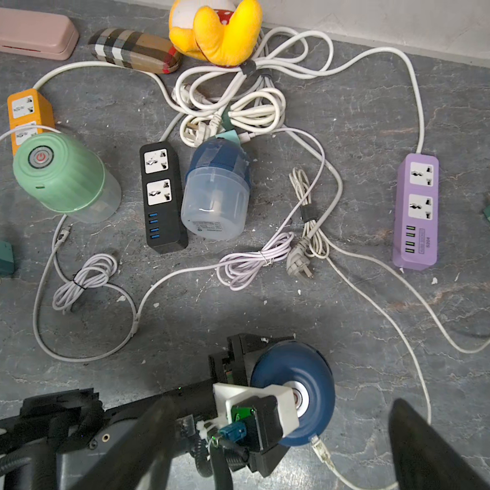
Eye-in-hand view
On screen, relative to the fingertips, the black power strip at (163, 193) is higher.
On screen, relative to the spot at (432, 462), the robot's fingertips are higher.
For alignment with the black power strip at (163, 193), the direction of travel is left.
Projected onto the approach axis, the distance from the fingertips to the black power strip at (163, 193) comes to 13.3in.
